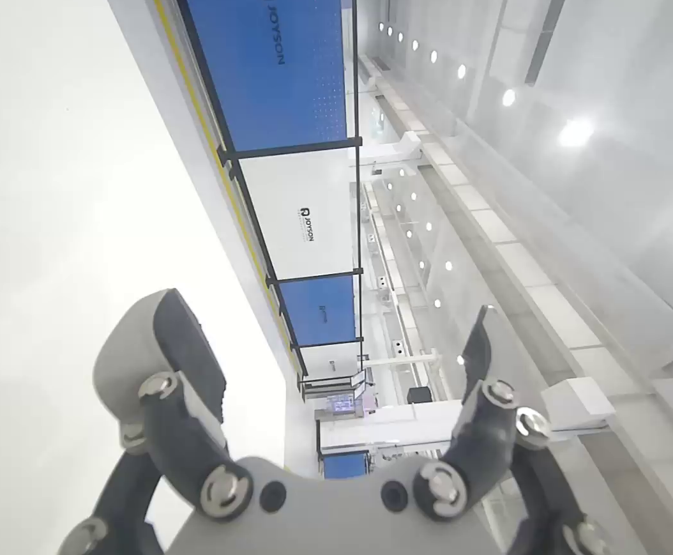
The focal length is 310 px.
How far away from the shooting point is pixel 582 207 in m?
3.188

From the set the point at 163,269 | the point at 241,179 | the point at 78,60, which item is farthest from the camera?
the point at 241,179

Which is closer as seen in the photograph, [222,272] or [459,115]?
[222,272]

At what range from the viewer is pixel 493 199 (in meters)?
4.474

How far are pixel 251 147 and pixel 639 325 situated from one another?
3789 mm

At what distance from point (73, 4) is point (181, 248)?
27.0 centimetres

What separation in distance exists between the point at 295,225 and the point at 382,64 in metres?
7.704

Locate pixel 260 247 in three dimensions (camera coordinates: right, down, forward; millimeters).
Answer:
(-675, -263, 2596)

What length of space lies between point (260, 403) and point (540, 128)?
457.7cm

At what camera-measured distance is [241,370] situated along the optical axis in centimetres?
60.0

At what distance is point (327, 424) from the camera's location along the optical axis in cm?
382.3

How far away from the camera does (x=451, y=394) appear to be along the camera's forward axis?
16.081ft

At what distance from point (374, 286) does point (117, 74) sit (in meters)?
6.000

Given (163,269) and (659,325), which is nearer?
(163,269)

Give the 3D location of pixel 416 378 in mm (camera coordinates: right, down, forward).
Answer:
(1445, 1822, 5163)

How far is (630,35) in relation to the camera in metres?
2.606

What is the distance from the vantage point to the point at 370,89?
23.311 ft

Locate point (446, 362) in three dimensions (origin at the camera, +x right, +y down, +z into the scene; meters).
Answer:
(1.968, 1.529, 5.169)

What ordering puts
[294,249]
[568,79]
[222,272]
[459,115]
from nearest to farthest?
[222,272] → [294,249] → [568,79] → [459,115]

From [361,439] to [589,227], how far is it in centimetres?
359.1

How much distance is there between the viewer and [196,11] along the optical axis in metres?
1.769

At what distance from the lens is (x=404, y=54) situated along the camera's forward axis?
692.7 cm

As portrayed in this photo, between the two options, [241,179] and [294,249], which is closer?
[241,179]
